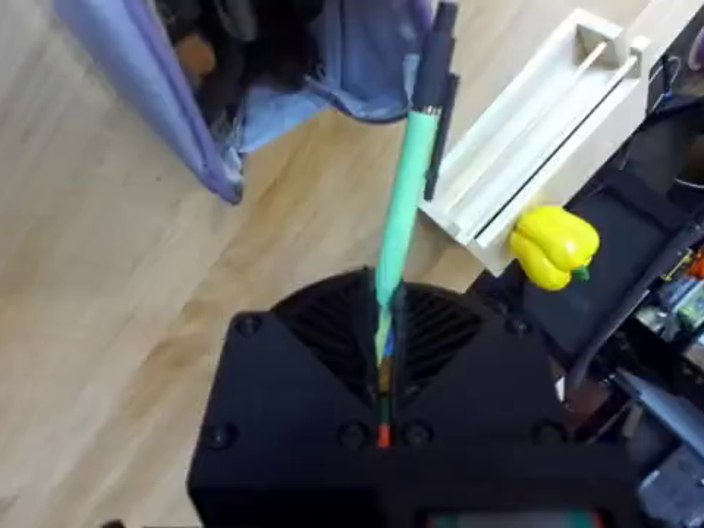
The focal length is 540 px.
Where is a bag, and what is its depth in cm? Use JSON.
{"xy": [154, 88], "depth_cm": 15.8}
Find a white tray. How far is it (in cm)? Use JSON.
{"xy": [547, 132], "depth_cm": 40.6}
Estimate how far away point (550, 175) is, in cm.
39.9
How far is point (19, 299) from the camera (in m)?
0.261
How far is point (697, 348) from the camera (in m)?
3.387
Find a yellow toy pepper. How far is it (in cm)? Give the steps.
Pixel: (555, 244)
Opposite edges: (512, 228), (588, 266)
Size in the image = √((588 - 512)² + (266 - 228)²) = 85 px
True size ≈ 6.1 cm
Distance from the camera = focal length × true size / size in the image = 540 × 6.1 / 85 = 38.8 cm
